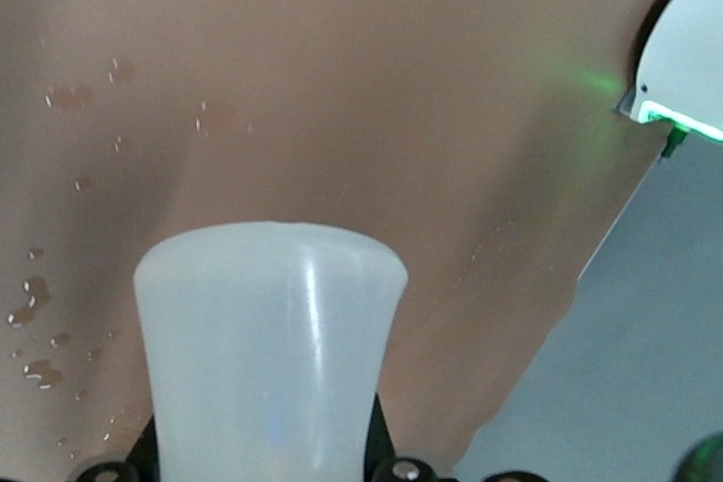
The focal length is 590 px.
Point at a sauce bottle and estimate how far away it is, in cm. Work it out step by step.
Pixel: (269, 366)
Edges: (151, 393), (374, 393)
Apparent size = 374 − 151 = 223 px
Physical size ≈ 5.2 cm
Distance from the camera = focal length × physical size ÷ apparent size = 590 × 5.2 ÷ 223 = 13.8 cm
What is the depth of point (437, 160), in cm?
45.1
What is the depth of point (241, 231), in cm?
13.5
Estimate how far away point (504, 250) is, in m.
0.616
